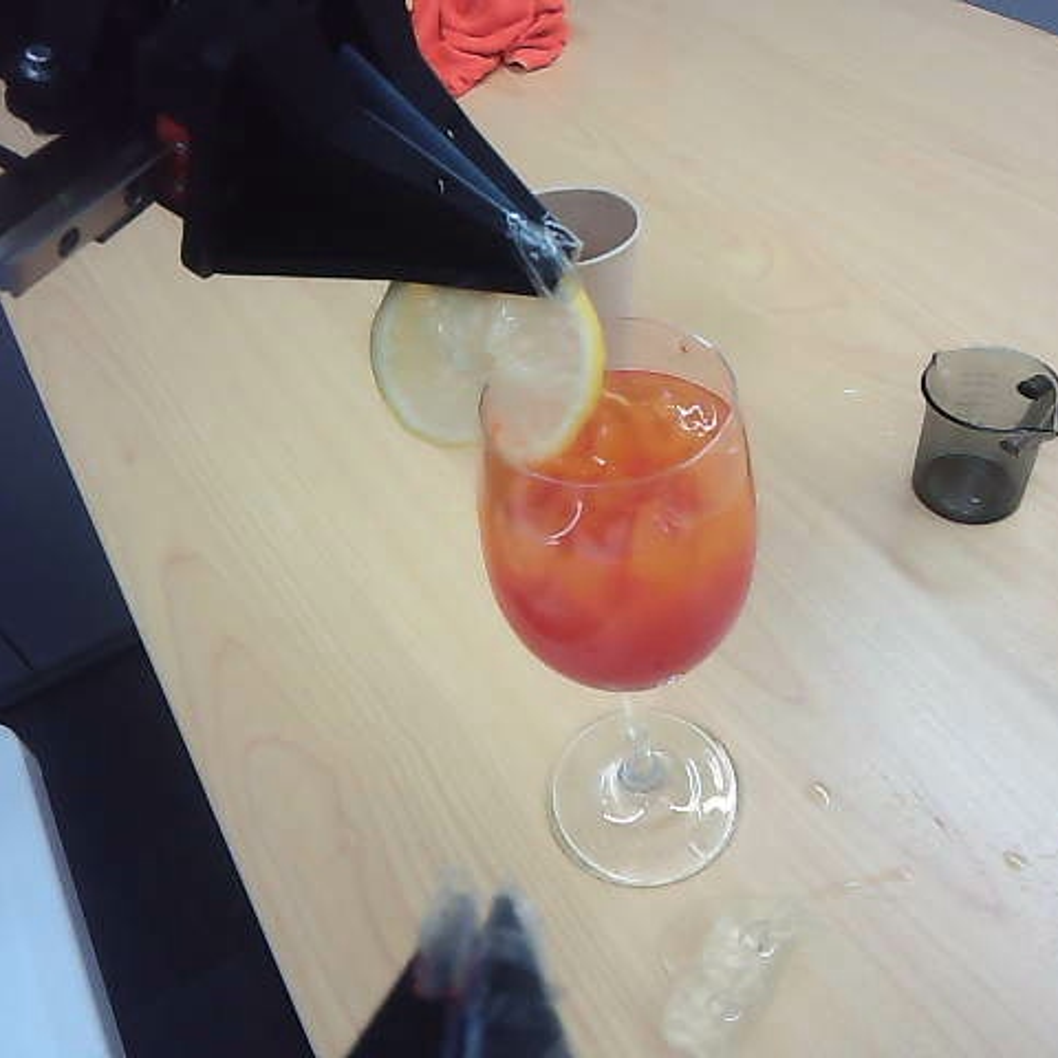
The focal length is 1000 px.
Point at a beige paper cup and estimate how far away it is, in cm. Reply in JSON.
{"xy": [602, 219], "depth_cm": 52.5}
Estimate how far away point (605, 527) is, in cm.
23.4
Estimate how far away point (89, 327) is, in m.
0.646
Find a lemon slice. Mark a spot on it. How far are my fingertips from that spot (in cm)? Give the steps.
Where the fingertips would meet: at (481, 916), depth ~ 9.6 cm
Lemon slice: at (446, 342), depth ~ 25.1 cm
Ahead = object depth - fingertip depth = 25.1 - 9.6 = 15.5 cm
Right of the fingertips ~ -2.3 cm
Down from the fingertips ~ -8.3 cm
Straight-line distance = sqrt(ahead**2 + right**2 + down**2) = sqrt(15.5**2 + (-2.3)**2 + (-8.3)**2) = 17.7 cm
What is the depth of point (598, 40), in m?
0.872
